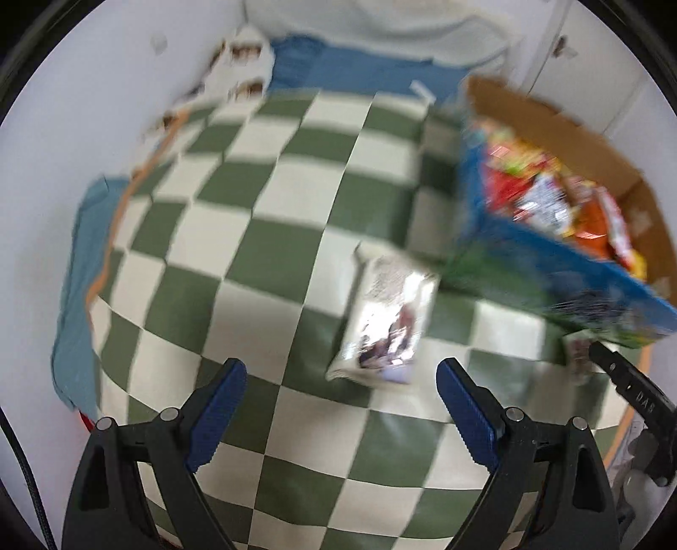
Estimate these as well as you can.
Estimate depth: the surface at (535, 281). Approx. 15.2 cm.
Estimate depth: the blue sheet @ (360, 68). Approx. 89.9 cm.
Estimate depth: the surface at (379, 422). Approx. 20.2 cm.
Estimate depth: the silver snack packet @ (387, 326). Approx. 20.9 cm.
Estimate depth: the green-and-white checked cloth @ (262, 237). Approx. 24.0 cm.
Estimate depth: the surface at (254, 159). Approx. 26.9 cm.
